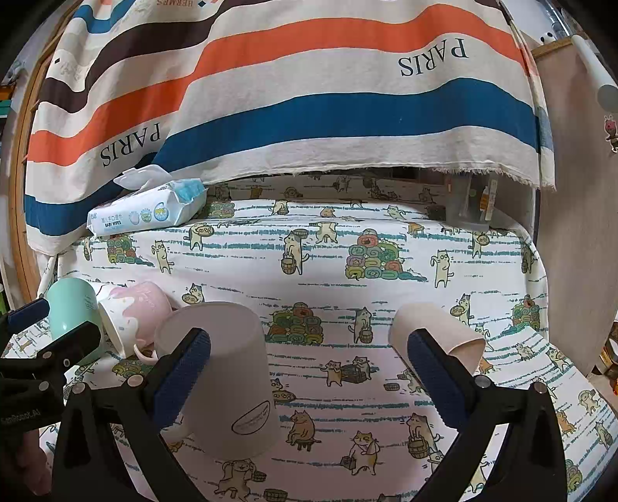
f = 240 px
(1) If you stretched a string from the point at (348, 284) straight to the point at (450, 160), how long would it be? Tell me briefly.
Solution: The distance is about 20.4 cm.
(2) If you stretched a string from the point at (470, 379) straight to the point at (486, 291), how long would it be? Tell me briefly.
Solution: The distance is about 31.1 cm.
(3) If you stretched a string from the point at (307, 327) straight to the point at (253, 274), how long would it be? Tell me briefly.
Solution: The distance is about 10.1 cm.
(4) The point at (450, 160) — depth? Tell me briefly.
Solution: About 24.0 cm.
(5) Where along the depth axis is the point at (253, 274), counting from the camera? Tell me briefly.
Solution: I'd estimate 29.6 cm.
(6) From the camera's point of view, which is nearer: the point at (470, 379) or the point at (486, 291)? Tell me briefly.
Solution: The nearer one is the point at (470, 379).
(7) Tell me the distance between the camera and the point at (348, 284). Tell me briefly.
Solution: Close to 29.3 cm.
